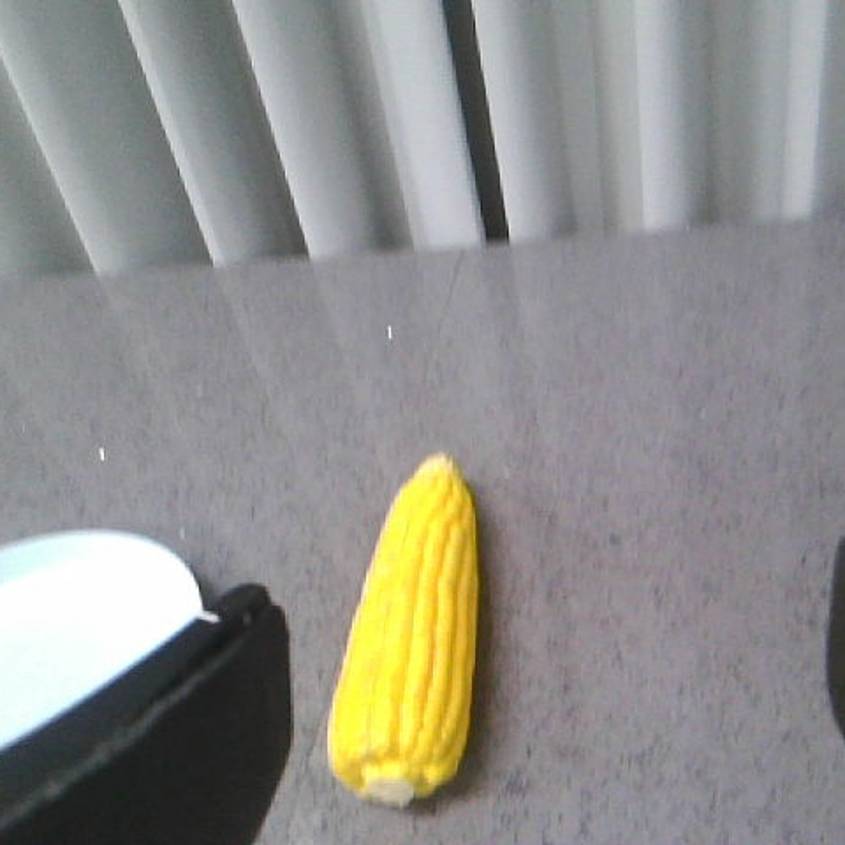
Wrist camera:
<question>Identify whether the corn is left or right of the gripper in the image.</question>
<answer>Left</answer>
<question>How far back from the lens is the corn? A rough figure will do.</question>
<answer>12in</answer>
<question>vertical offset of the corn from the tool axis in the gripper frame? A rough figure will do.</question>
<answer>Down by 6in</answer>
